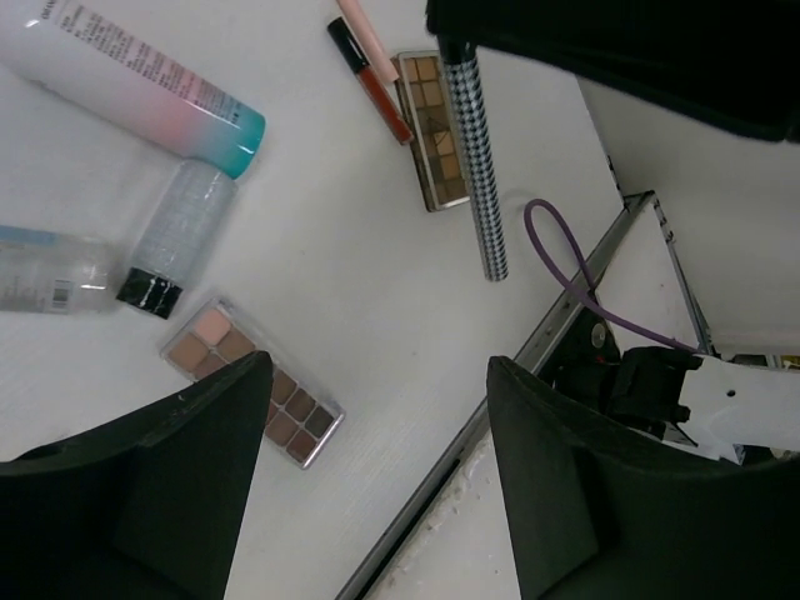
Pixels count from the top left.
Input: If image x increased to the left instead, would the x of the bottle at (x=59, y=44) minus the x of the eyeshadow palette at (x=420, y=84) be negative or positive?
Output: positive
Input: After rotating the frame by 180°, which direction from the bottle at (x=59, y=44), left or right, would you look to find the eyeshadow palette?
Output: left
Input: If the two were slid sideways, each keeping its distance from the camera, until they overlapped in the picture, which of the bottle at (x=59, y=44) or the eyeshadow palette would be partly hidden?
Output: the eyeshadow palette
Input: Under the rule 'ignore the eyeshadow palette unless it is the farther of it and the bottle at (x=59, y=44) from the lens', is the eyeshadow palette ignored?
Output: no
